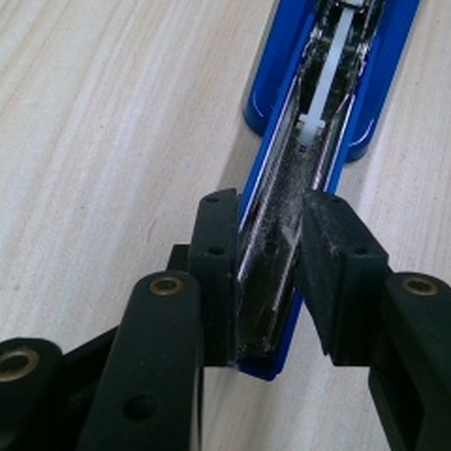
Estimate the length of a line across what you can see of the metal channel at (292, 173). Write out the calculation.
Real size ≈ 1.7 cm
Edges: (263, 164), (326, 184)
Size in pixels = √((326 - 263)² + (184 - 164)²) = 66 px
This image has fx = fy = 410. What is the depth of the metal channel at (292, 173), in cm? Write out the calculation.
Distance = focal length · real size / size in pixels = 410 · 1.7 / 66 = 10.6 cm
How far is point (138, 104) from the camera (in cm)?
15.8
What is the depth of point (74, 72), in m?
0.160
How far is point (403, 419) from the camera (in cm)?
6.7
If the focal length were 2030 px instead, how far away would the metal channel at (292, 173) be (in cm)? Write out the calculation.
Distance = focal length · real size / size in pixels = 2030 · 1.7 / 66 = 52.3 cm
